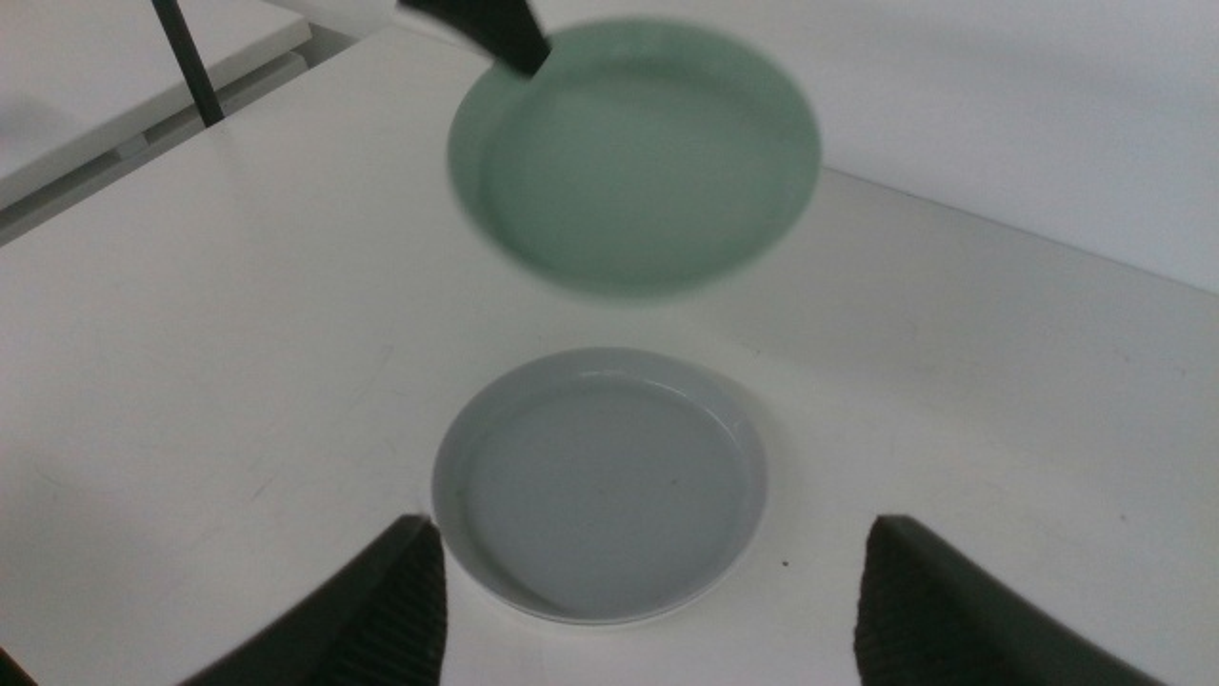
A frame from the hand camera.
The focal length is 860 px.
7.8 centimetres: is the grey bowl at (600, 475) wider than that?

Yep

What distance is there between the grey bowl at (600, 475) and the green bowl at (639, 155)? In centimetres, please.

18.1 centimetres

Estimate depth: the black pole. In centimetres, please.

73.2 centimetres

